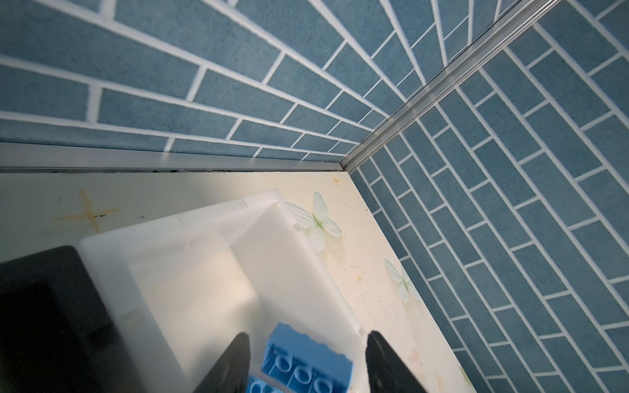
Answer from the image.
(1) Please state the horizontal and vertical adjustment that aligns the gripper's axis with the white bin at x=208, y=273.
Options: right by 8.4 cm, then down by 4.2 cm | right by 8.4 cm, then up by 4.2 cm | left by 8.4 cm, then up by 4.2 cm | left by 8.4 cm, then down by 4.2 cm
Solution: left by 8.4 cm, then down by 4.2 cm
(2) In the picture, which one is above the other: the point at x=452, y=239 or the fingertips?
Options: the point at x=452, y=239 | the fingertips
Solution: the point at x=452, y=239
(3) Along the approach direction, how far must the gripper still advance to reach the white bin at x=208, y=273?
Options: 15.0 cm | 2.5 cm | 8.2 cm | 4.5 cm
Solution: 8.2 cm
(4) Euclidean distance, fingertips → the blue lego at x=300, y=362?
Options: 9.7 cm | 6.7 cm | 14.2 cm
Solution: 6.7 cm
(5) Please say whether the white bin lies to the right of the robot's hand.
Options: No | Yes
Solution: No
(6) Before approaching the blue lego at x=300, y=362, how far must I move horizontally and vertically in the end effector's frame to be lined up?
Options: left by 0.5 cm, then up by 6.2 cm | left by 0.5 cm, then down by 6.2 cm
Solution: left by 0.5 cm, then down by 6.2 cm
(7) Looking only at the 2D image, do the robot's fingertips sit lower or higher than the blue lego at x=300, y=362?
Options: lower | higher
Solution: higher
